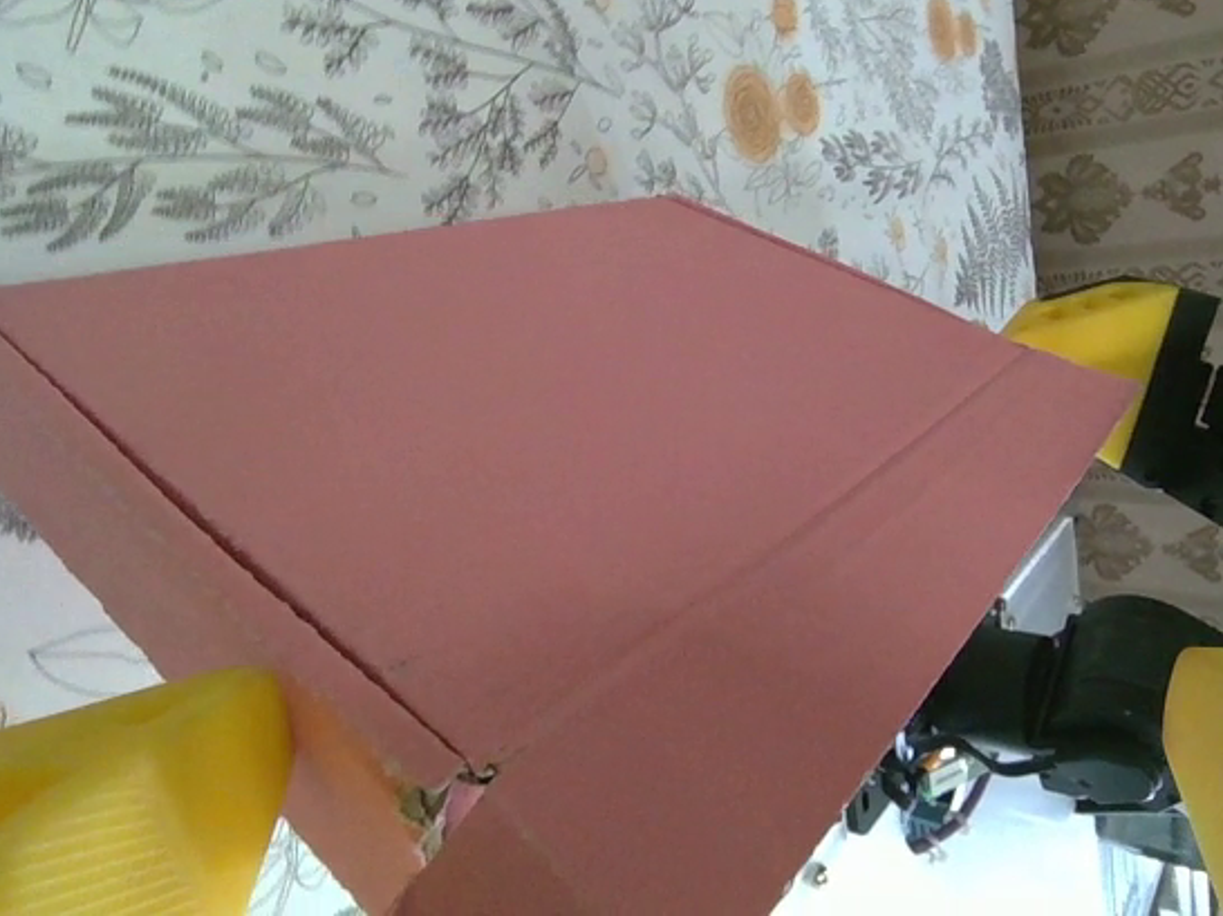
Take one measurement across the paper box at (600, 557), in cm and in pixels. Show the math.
Actual span ≈ 15.3 cm
Edges: (63, 557), (1020, 557)
Span in pixels = 1020 − 63 = 957 px
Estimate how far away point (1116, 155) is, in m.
0.65
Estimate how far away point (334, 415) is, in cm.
13.2
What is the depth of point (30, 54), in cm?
16.7
